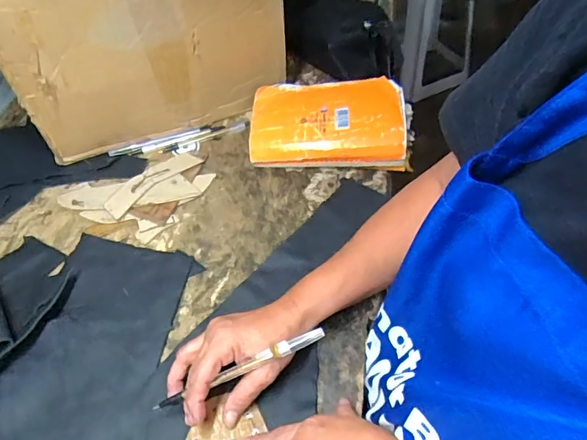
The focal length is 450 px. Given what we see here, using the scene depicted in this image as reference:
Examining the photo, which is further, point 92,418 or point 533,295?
point 92,418

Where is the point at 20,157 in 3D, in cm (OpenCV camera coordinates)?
(-38.9, -8.9, 64.9)

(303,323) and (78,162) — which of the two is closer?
(303,323)

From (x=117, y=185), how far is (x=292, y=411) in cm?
37.4

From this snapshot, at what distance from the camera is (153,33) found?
1.732 ft

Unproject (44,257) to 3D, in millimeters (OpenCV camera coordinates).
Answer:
(-290, 44, 529)

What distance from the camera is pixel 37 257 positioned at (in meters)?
0.530

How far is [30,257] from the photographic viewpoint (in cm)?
53.0

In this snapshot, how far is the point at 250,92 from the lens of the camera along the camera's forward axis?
676 millimetres

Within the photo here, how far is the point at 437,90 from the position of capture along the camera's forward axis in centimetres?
187.9

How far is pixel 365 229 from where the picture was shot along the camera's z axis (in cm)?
43.7

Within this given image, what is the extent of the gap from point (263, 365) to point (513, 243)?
0.759 feet

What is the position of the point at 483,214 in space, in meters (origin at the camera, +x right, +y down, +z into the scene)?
(0.108, -0.003, 0.258)

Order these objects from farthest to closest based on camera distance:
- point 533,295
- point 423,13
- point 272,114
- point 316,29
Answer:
point 423,13, point 316,29, point 272,114, point 533,295

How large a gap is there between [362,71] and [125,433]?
590 mm

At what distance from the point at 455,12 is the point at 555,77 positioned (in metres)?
2.167

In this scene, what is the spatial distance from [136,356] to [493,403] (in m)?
0.329

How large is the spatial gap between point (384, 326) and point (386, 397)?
56 millimetres

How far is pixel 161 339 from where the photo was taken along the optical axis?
0.449 meters

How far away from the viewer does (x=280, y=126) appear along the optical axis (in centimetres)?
60.0

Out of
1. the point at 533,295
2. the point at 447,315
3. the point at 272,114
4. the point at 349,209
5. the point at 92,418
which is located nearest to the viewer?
the point at 533,295

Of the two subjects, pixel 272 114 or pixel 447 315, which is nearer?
pixel 447 315

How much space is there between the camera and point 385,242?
41.6 cm
